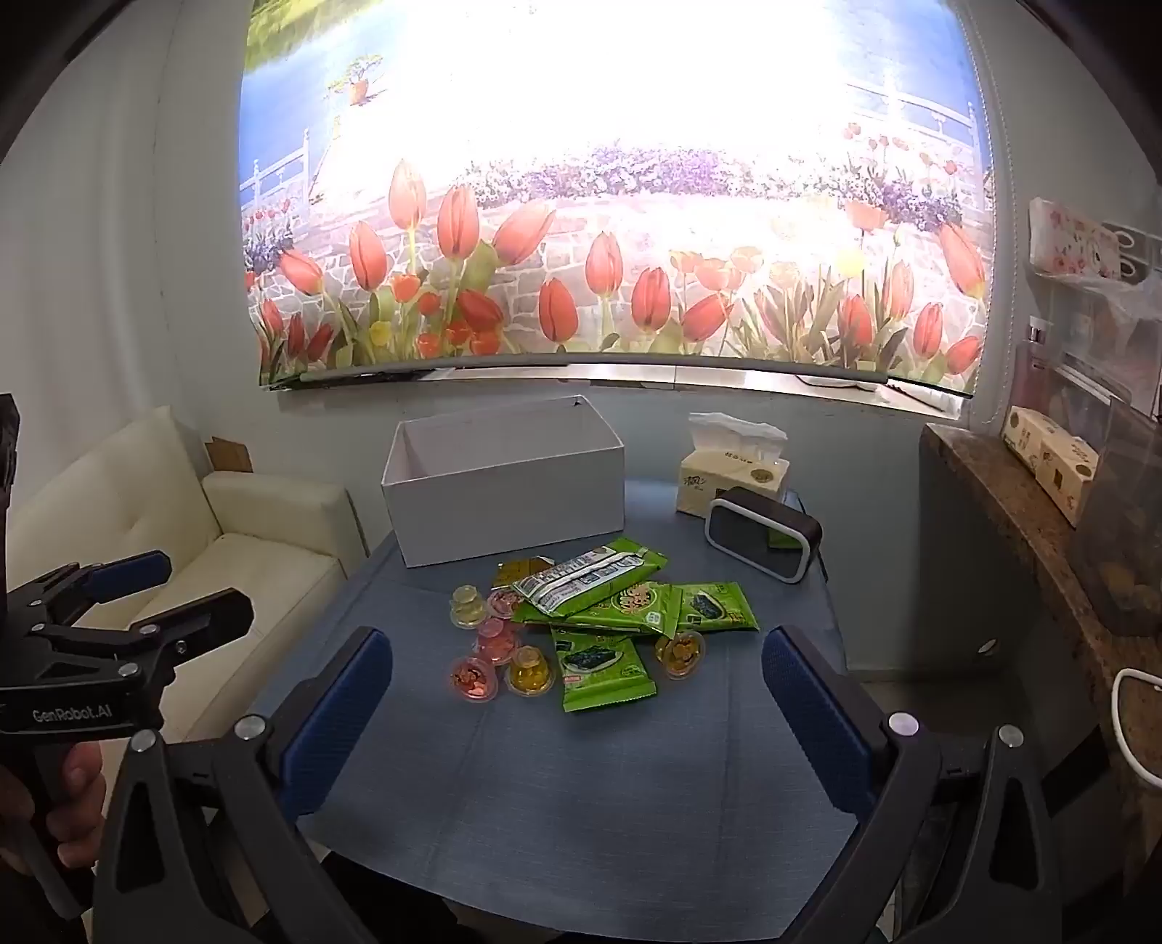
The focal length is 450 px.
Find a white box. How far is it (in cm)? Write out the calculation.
Location: (473, 483)
Opposite edges: (385, 497), (623, 459)
Size in pixels = sqrt((623 - 385)^2 + (497 - 459)^2) = 241 px
Actual size ≈ 28.2 cm
Depth = focal length * actual size / size in pixels = 450 * 28.2 / 241 = 52.7 cm
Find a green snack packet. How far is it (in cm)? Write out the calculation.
Location: (603, 670)
Opposite edges: (560, 669), (638, 657)
Size in pixels = sqrt((638 - 560)^2 + (669 - 657)^2) = 79 px
Actual size ≈ 6.9 cm
Depth = focal length * actual size / size in pixels = 450 * 6.9 / 79 = 39.3 cm
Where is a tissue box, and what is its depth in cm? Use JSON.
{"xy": [708, 473], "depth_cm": 55.2}
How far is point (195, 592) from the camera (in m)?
0.845
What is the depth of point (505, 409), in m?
0.669
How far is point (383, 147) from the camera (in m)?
0.535
